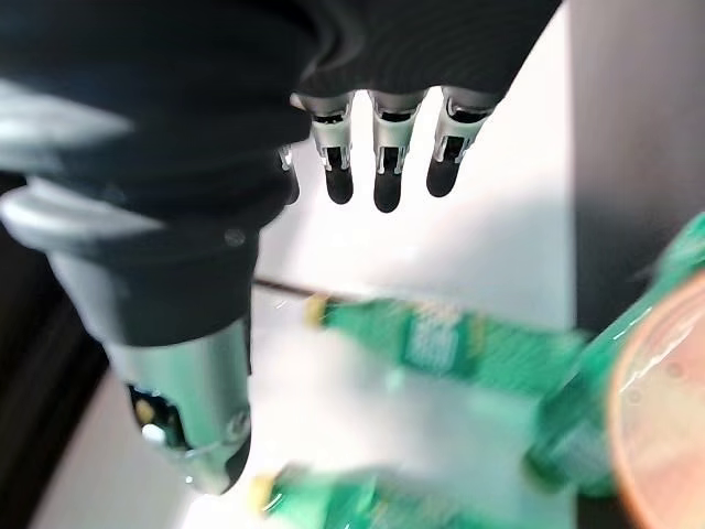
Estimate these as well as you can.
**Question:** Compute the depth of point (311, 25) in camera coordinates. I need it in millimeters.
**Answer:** approx. 54 mm

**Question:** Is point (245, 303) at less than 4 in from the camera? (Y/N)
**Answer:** Y

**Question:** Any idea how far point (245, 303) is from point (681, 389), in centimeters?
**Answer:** approx. 19.4 cm

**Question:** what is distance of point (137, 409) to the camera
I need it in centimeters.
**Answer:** approx. 7.9 cm

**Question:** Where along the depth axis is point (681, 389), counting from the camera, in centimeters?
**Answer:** approx. 15.3 cm

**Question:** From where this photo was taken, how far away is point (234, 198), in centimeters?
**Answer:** approx. 6.1 cm

